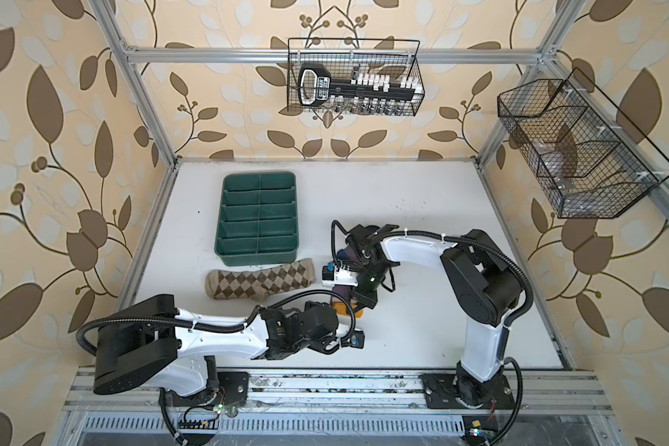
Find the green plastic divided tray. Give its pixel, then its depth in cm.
(257, 223), 97.0 cm
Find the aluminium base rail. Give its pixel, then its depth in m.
(231, 402), 0.732 m
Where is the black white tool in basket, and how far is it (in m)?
(316, 87), 0.851 m
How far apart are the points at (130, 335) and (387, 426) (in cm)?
57.9
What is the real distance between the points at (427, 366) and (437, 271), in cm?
35.4
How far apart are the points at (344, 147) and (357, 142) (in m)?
0.051
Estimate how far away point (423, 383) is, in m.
0.763
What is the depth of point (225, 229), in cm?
100.2
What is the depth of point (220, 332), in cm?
50.8
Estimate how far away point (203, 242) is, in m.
1.008
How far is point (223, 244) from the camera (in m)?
0.951
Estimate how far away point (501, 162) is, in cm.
116.1
